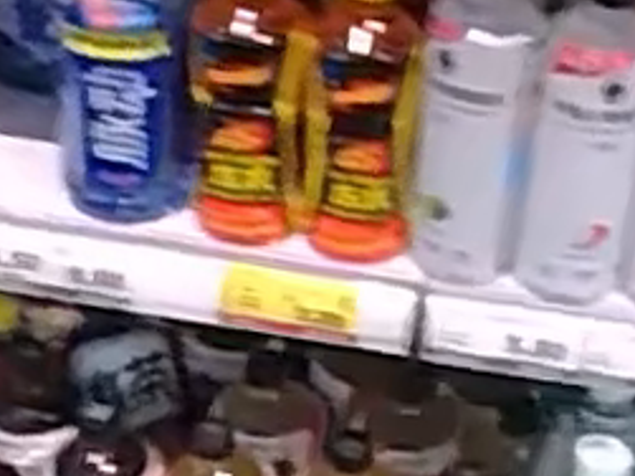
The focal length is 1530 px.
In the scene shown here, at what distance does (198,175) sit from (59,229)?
9.6 cm

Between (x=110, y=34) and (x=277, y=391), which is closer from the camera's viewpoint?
(x=110, y=34)

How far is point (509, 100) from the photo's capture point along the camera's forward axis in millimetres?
869

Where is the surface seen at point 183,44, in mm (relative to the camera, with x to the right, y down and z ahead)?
(-78, -114, 909)

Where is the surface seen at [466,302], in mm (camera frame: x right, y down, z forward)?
(92, 40, 946)

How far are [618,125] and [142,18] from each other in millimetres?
282

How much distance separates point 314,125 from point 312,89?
2.4 cm

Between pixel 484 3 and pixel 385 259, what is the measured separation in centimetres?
17.9

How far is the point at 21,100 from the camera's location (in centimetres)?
107.8

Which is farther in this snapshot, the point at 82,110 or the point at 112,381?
the point at 112,381

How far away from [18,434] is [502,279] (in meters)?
0.399

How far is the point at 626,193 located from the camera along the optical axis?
2.916 ft

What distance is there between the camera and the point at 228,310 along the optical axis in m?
0.967

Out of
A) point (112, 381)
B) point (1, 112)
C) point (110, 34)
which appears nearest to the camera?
point (110, 34)

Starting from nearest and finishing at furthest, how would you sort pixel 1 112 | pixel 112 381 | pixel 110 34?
pixel 110 34 → pixel 1 112 → pixel 112 381

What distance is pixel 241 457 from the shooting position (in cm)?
113.5

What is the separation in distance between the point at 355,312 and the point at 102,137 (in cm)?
18.7

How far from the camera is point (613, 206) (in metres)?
0.898

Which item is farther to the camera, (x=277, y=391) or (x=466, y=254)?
(x=277, y=391)

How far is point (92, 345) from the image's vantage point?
122.6 centimetres

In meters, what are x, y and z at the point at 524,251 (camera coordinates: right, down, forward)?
(0.126, 0.009, 0.928)

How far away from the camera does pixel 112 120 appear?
0.939m

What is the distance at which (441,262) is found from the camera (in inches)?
37.36
